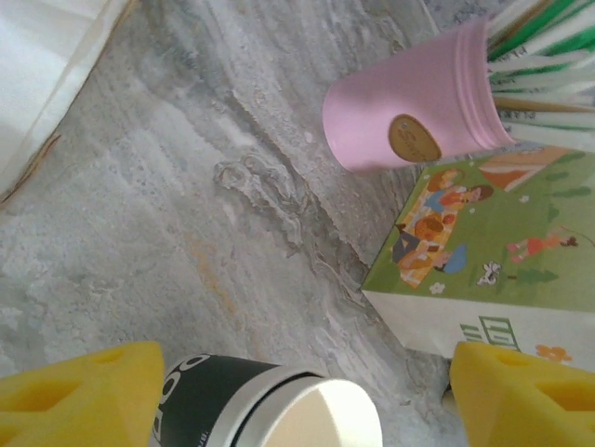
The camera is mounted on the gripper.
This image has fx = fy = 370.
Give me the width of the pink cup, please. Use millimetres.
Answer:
96
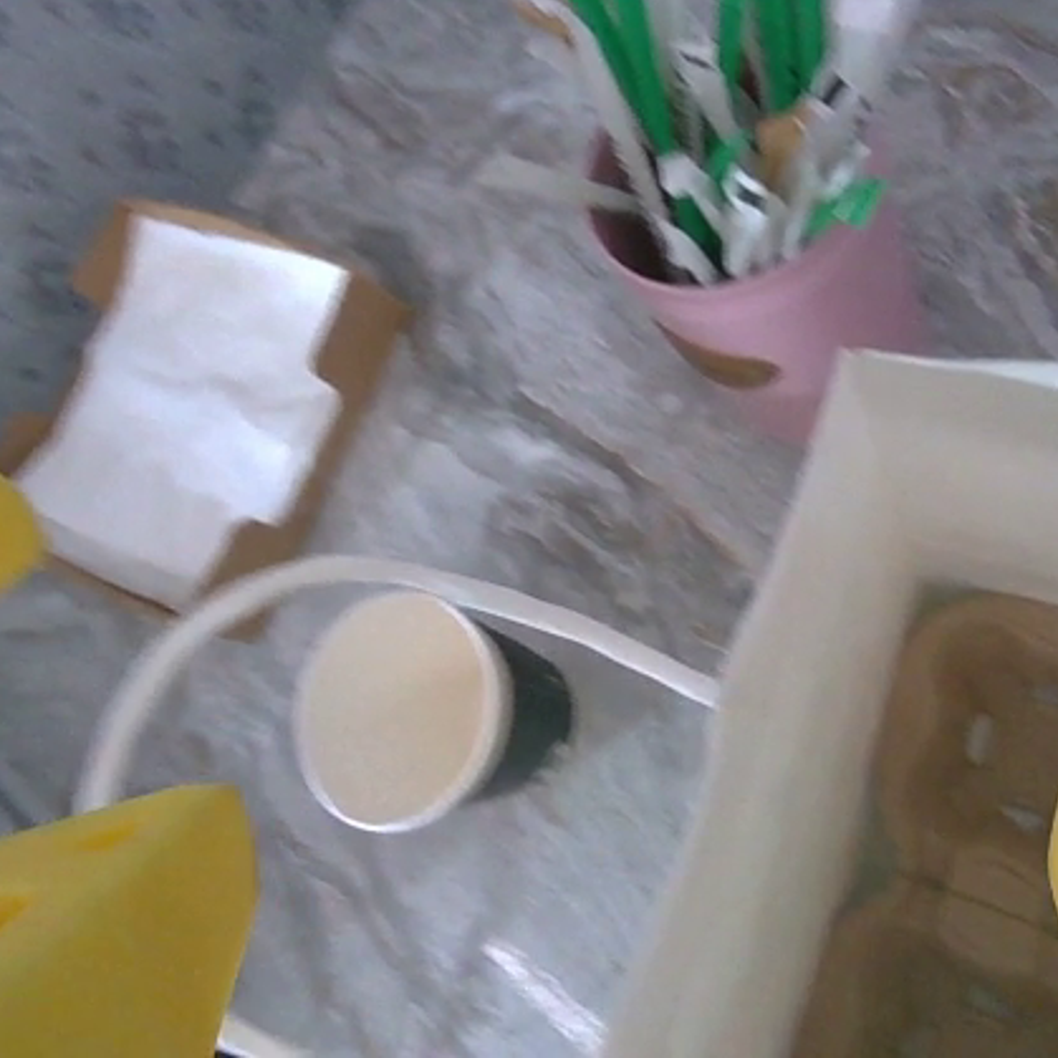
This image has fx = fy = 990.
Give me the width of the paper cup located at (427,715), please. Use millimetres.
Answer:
99
